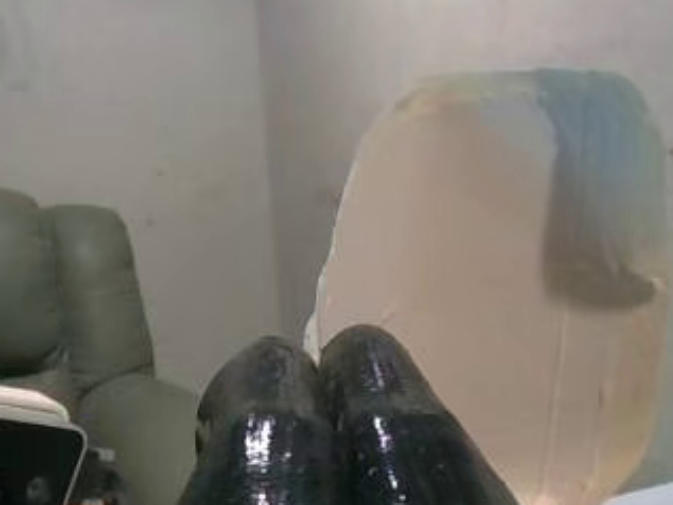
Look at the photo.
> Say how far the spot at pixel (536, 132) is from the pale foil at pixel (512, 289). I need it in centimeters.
2.6cm
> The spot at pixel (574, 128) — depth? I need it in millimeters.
151mm
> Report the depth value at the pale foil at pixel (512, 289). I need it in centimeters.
14.8cm
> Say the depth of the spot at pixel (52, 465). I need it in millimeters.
238mm
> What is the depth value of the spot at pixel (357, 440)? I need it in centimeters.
7.3cm
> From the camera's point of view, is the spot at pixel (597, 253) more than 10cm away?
Yes
